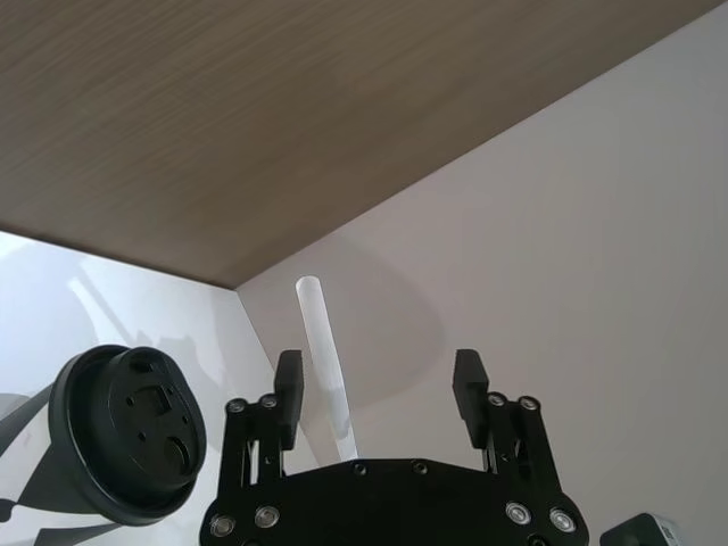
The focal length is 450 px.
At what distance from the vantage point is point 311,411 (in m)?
0.685

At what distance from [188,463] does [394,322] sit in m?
0.471

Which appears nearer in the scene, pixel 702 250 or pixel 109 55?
pixel 109 55

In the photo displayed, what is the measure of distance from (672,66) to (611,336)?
0.402 m

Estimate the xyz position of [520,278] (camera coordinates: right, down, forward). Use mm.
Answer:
(229, 4, 650)

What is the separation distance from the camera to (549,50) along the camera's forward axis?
20.43 inches

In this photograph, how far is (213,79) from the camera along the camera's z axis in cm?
30.6

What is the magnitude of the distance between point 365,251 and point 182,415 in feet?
1.570

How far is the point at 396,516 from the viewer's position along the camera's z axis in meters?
0.109

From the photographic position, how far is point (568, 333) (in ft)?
2.066

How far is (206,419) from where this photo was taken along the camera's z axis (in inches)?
17.59

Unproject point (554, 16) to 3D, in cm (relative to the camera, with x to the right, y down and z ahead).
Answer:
(19.8, -26.8, 45.8)

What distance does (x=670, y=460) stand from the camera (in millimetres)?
587

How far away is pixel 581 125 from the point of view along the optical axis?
0.657 metres

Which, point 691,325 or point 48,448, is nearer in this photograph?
point 48,448

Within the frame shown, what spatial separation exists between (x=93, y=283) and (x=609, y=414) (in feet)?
2.097

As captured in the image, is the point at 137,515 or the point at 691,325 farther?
the point at 691,325
